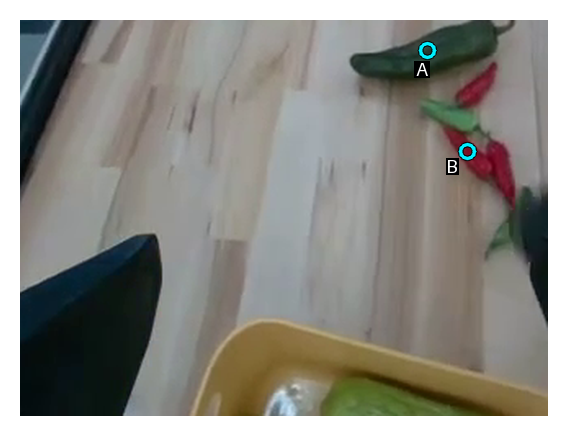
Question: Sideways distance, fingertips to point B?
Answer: right 0.124 m

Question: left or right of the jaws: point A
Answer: right

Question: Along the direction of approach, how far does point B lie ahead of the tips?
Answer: 0.309 m

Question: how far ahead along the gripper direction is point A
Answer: 0.368 m

